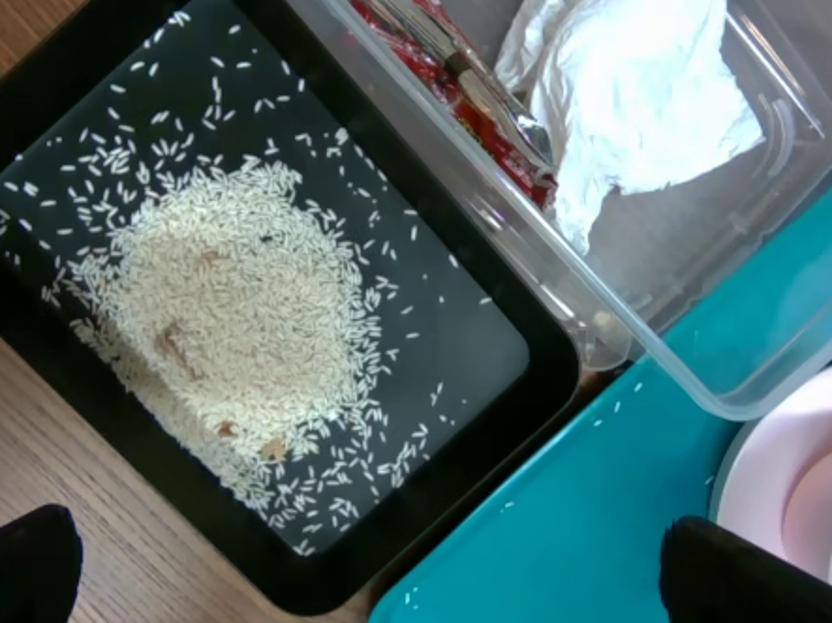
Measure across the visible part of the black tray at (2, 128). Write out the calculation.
True size: about 28.7 cm
Edges: (34, 53), (444, 513)
Size in pixels = sqrt((444 - 34)^2 + (513 - 53)^2) = 616 px
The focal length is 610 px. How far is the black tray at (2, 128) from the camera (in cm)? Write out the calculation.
Distance from the camera = focal length * true size / size in pixels = 610 * 28.7 / 616 = 28.4 cm
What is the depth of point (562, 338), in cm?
31.5
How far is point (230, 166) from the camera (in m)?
0.301
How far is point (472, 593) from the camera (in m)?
0.336
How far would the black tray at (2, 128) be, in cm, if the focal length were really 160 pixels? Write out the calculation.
Distance from the camera = focal length * true size / size in pixels = 160 * 28.7 / 616 = 7.5 cm
